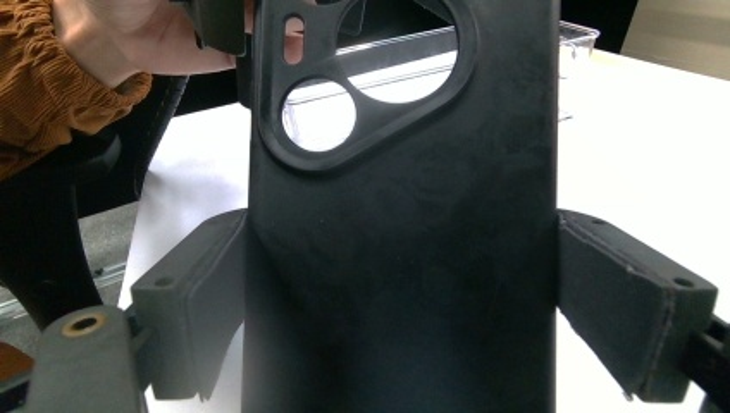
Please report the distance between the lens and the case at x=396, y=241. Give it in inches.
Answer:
Around 3.2 in.
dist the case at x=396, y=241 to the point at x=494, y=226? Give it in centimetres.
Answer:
The distance is about 2.1 cm.
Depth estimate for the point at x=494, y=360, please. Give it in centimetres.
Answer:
Roughly 8.0 cm.
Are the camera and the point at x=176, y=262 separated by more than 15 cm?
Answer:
nope
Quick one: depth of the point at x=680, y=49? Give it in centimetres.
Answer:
It's 128.5 cm away.
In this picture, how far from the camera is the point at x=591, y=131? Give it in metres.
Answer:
Roughly 0.315 m from the viewpoint.
